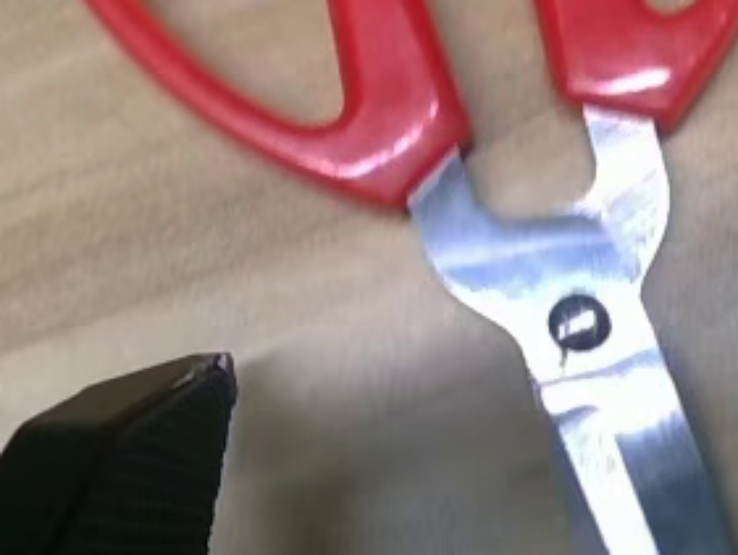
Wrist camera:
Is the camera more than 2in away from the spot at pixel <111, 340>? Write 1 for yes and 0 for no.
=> 1
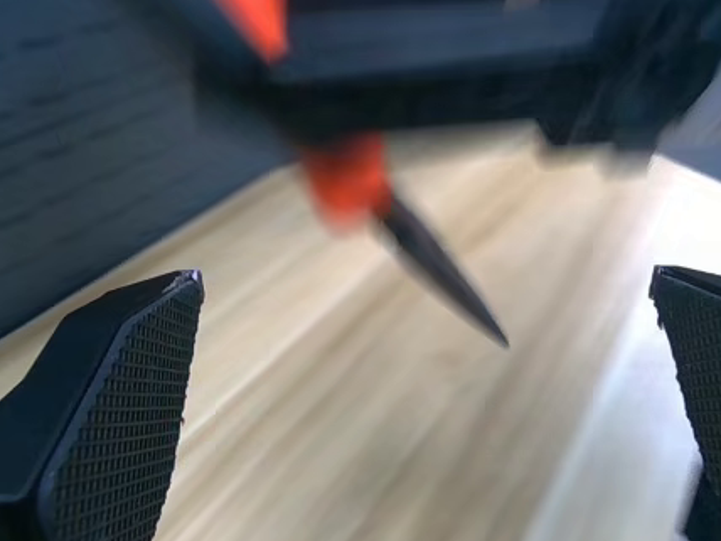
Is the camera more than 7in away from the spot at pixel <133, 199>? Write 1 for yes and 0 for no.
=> 1
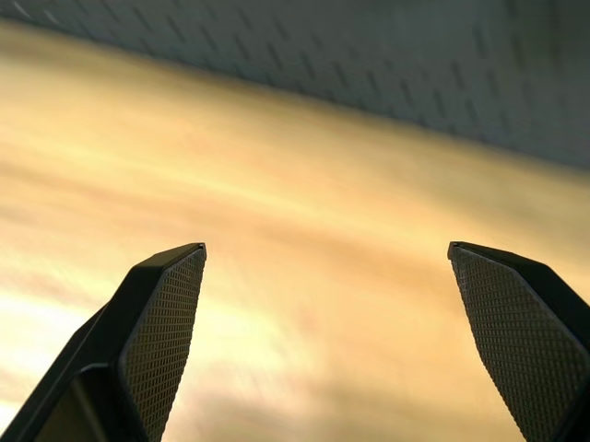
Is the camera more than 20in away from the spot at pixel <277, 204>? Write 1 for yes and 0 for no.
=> 0
